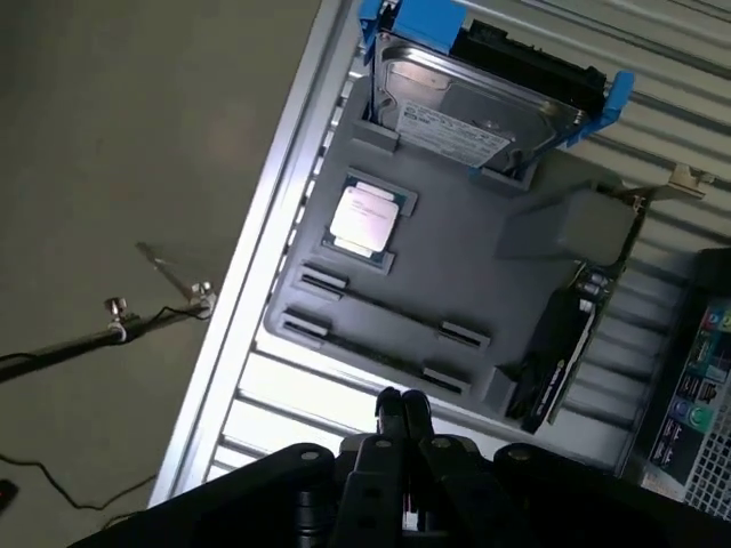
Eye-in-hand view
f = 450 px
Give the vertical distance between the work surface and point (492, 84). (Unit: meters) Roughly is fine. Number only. 0.15
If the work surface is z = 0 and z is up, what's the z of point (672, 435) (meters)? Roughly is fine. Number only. 0.03
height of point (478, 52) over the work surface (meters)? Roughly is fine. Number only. 0.16
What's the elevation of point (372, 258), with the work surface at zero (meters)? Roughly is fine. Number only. 0.02
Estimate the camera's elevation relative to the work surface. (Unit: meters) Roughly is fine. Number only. 0.35
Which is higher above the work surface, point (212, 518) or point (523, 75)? point (212, 518)
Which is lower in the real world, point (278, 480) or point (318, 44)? point (318, 44)
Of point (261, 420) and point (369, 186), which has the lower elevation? point (261, 420)
